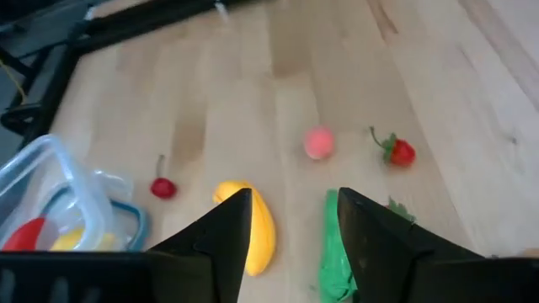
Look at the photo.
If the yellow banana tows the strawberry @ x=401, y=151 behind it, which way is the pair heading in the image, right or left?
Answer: Left.
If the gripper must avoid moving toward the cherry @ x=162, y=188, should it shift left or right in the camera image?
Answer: Right.
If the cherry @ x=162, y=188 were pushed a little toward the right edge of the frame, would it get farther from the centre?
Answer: No.
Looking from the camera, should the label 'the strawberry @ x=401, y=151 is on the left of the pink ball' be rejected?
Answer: Yes.
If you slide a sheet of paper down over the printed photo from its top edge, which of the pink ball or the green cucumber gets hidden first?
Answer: The pink ball.
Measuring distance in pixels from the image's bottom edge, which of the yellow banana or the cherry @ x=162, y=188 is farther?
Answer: The cherry.
